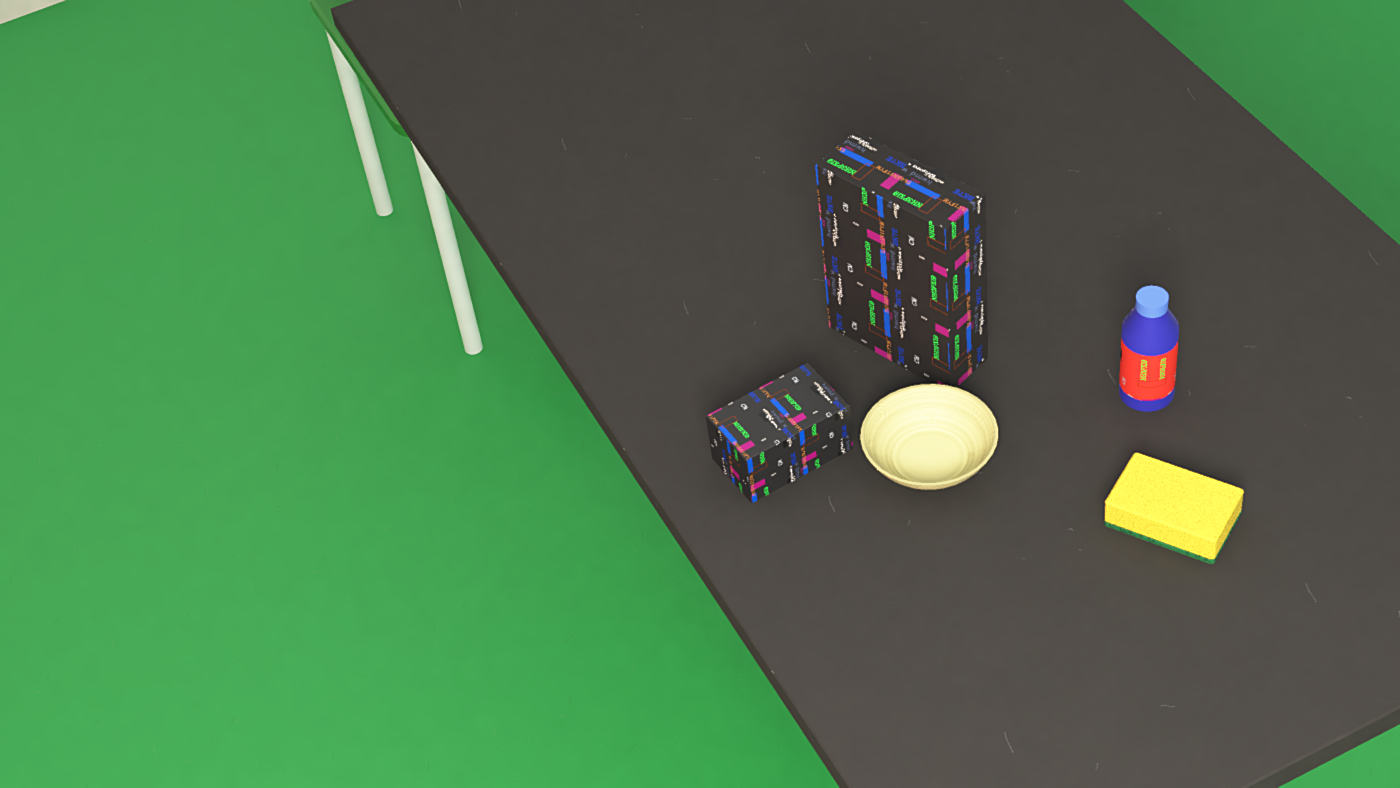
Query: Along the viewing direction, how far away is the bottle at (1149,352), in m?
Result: 2.10 meters
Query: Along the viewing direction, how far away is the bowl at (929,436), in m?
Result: 2.16 meters
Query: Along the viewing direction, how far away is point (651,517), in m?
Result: 3.15 meters
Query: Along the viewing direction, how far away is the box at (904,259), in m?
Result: 2.11 meters
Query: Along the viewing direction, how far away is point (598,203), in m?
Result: 2.45 meters
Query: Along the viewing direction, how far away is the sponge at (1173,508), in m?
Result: 2.02 meters
